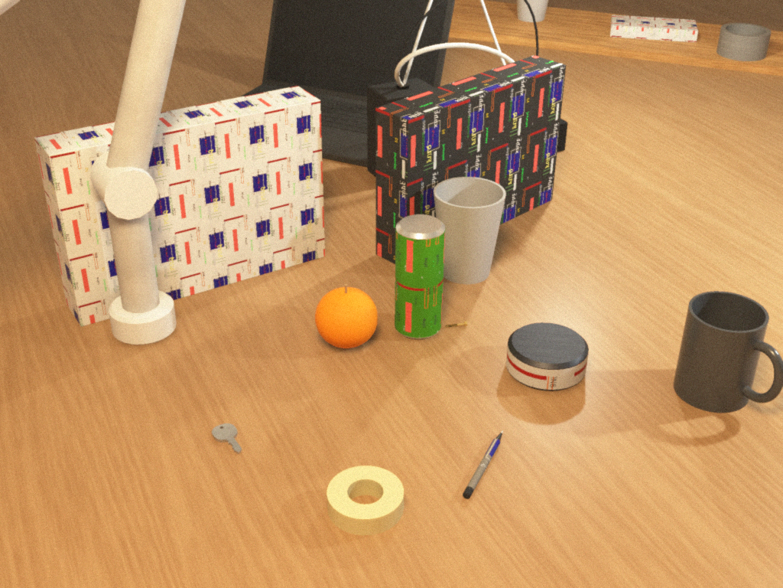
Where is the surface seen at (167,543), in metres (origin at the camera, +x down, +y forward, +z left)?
(0.212, 0.832, 0.190)

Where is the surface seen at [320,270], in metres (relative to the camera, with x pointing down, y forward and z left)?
(-0.029, 1.227, 0.089)

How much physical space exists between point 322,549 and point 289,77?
111.4 cm

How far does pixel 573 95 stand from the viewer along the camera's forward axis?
5.822ft

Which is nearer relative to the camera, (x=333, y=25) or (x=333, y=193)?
(x=333, y=193)

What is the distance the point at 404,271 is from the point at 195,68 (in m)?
1.004

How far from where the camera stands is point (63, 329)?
110.9cm

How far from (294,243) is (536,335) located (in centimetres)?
34.5

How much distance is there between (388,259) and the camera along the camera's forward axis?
1.248m

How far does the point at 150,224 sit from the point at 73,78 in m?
0.860

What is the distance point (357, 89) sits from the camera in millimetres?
1706

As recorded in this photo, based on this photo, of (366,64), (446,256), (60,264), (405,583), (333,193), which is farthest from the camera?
(366,64)

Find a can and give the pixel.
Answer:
(419,276)

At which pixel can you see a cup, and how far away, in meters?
(469, 226), 1.148 meters

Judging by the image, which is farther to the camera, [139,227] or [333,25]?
[333,25]

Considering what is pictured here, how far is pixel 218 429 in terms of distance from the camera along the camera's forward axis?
95.6 centimetres

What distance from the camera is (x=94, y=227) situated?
106.6cm

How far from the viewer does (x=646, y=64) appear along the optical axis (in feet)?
6.319

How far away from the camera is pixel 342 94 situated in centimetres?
171.9
